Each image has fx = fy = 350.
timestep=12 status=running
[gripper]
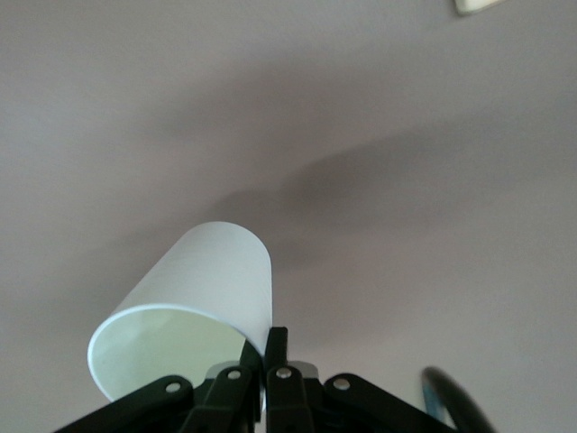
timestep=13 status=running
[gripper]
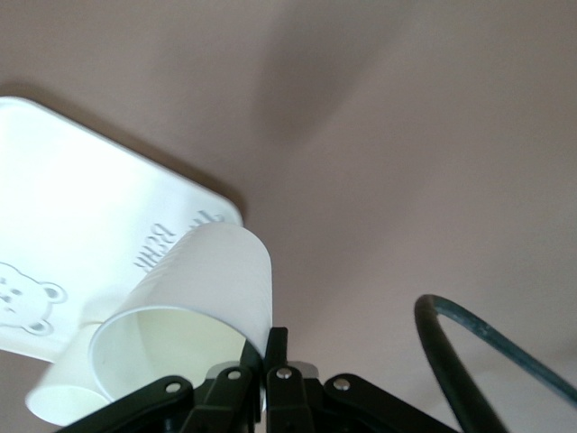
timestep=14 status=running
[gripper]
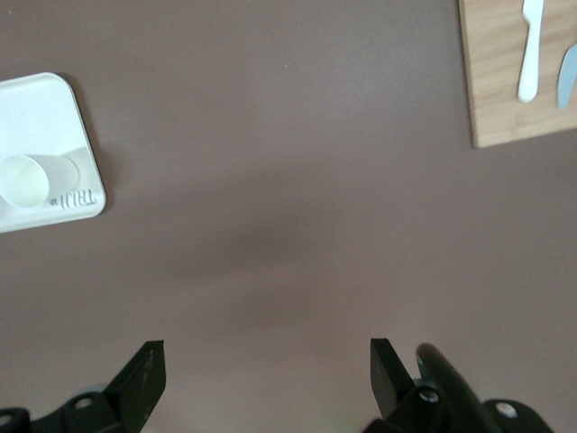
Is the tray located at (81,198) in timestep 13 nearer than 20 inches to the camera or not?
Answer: Yep
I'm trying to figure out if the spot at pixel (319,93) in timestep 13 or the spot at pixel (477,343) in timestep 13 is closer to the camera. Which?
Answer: Should be the spot at pixel (319,93) in timestep 13.
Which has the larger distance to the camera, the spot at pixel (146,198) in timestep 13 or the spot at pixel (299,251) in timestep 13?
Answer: That's the spot at pixel (299,251) in timestep 13.
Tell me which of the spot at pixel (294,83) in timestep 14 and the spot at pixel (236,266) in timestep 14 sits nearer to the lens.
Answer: The spot at pixel (294,83) in timestep 14 sits closer.
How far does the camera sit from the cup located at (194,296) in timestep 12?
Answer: Depth: 5.0 inches.
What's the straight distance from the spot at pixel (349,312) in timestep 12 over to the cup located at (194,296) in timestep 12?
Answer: roughly 8.6 inches
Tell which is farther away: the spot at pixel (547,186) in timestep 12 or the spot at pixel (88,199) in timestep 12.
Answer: The spot at pixel (88,199) in timestep 12.
